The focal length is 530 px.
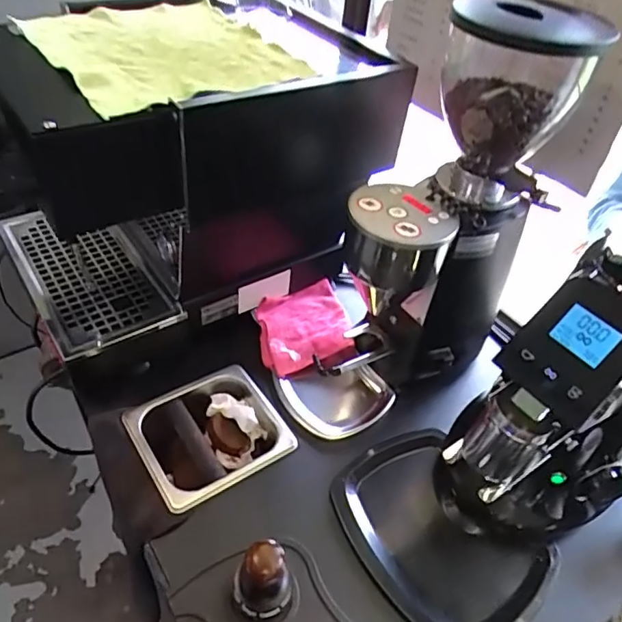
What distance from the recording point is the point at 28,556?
56.32 inches

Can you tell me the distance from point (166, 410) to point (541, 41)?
598 millimetres

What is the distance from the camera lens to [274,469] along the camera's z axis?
2.196 ft

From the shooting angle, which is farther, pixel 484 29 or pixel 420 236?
pixel 420 236

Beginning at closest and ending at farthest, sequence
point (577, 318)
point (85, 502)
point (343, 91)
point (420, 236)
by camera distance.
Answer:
point (577, 318) < point (420, 236) < point (343, 91) < point (85, 502)

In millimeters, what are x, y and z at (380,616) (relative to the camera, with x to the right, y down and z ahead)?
(75, 330, 578)

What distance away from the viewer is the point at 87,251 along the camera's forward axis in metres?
0.78

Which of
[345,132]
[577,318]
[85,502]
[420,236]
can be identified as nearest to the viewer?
[577,318]

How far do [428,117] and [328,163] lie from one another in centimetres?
15.6

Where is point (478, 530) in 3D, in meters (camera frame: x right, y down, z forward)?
(0.199, 0.261, 0.636)

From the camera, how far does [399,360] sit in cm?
74.4

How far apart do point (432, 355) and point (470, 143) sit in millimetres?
287

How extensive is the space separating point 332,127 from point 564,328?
14.54 inches

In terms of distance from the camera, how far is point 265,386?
2.522 feet

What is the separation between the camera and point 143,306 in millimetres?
717

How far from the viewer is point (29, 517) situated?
1.50 m

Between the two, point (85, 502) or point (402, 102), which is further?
point (85, 502)

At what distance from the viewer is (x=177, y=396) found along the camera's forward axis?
0.73 metres

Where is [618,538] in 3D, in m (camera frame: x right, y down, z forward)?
(0.380, 0.280, 0.659)

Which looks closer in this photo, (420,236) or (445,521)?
(420,236)

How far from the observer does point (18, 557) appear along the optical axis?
1.42 m

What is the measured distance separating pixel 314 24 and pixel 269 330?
52.1 cm

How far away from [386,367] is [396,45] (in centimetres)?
59.3
